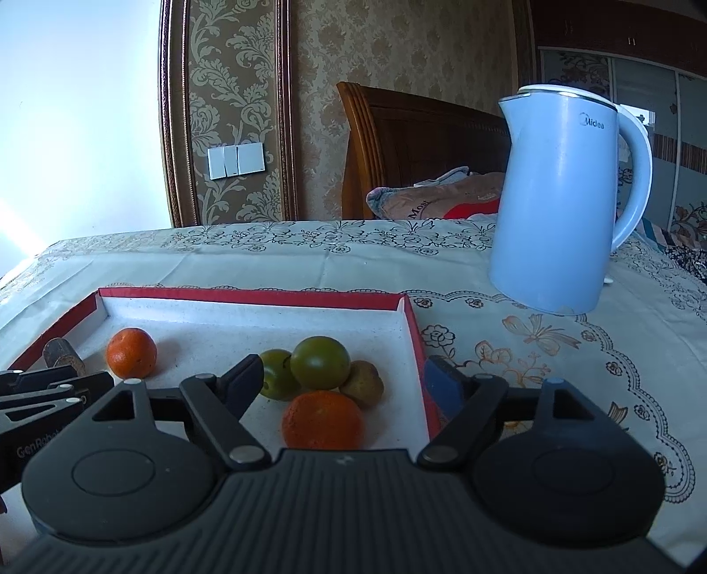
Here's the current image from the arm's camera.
Q1. Is the separation between the spot at pixel [583, 368] and the camera under 300 mm?
A1. yes

Q2. Depth estimate for the spot at pixel [170, 259], please. (Unit: mm)
A2. approx. 437 mm

Q3. I want to know how far the spot at pixel [297, 160] is from the camera. (Unit: mm)
A3. approx. 1049 mm

Q4. How far back from the lens is the spot at pixel [403, 51] (mm)?
A4. approx. 1210 mm

Q5. How far from the camera would you say the spot at pixel [210, 447] is (mm)?
A5. approx. 61 mm

Q6. Can you tell how far the spot at pixel [472, 101] is from the camera (mm)?
A6. approx. 1682 mm

Q7. What distance is the spot at pixel [233, 253] from the camera at (mm)?
A7. approx. 448 mm

